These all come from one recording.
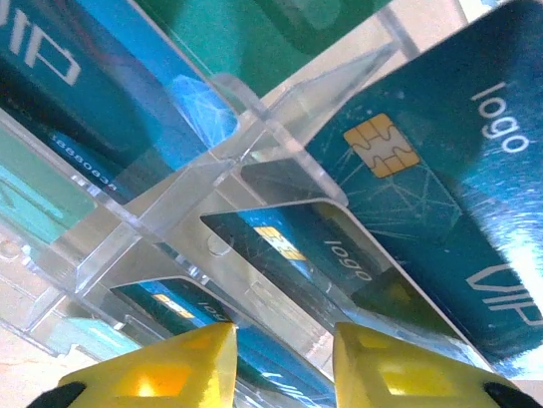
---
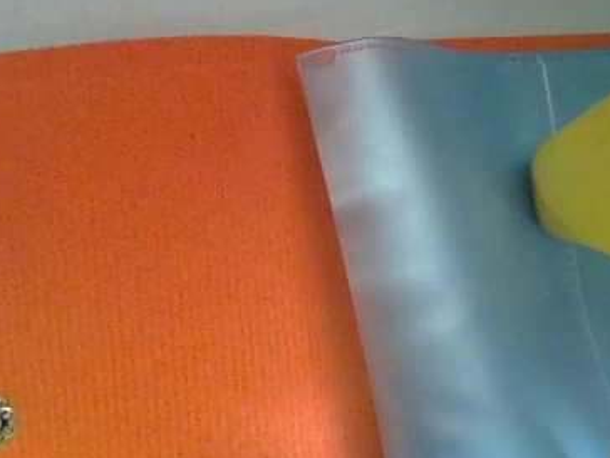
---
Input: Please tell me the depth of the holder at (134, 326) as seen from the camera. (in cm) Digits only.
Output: 10.0
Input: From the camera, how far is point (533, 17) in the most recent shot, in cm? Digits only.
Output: 12.8
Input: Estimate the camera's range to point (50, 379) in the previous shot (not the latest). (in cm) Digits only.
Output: 13.9
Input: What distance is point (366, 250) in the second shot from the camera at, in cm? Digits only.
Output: 10.9
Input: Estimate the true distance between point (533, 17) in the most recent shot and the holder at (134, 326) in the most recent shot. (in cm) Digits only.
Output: 9.4
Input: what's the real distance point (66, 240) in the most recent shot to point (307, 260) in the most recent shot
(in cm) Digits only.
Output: 3.8
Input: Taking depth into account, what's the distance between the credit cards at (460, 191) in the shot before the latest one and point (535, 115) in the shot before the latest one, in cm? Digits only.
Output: 1.8
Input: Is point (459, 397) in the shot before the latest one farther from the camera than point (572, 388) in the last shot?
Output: no
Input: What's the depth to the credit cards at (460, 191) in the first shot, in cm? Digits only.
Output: 6.9
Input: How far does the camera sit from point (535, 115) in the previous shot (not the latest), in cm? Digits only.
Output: 5.5
